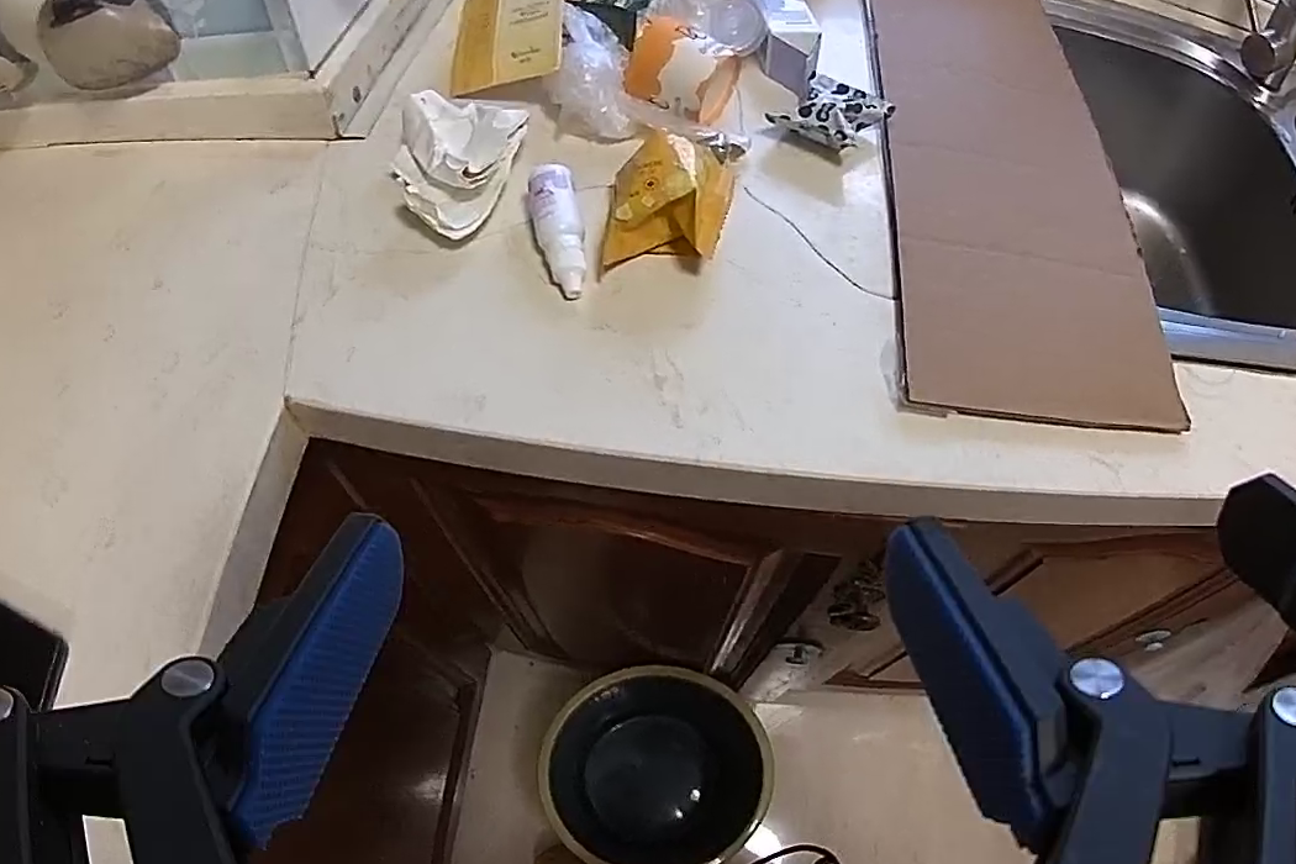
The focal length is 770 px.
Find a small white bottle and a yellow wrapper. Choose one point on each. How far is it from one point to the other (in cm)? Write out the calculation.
Small white bottle: pixel (558, 224), depth ≈ 38.5 cm
Yellow wrapper: pixel (667, 199), depth ≈ 36.3 cm
Difference across the image ≈ 5.5 cm
Depth difference = 38.5 - 36.3 = 2.2 cm
Straight-line distance = sqrt(difference across the image^2 + depth difference^2) = sqrt(5.5^2 + 2.2^2) = 5.9 cm
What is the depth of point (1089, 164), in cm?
44.6
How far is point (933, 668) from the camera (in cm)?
9.4
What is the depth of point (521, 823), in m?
0.847
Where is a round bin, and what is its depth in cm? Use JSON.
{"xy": [657, 769], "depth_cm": 90.3}
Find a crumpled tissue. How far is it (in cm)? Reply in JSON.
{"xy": [457, 156], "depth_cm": 40.5}
